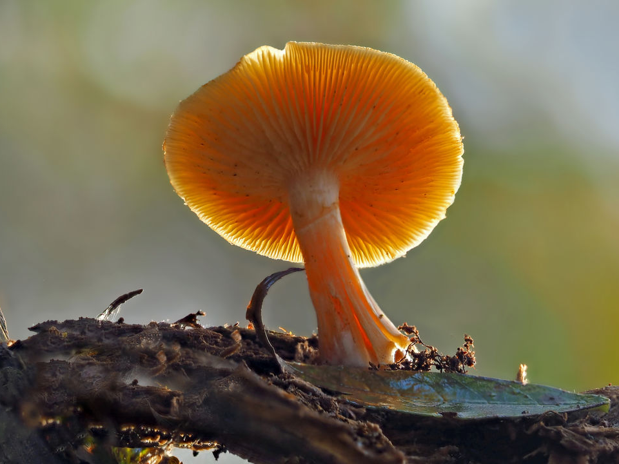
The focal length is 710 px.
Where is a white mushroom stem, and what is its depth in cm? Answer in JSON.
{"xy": [338, 279], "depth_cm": 12.6}
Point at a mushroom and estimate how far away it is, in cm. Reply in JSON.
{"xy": [322, 173], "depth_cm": 13.4}
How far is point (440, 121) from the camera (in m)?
0.13
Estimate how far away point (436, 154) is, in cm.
13.7
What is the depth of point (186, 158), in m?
0.14
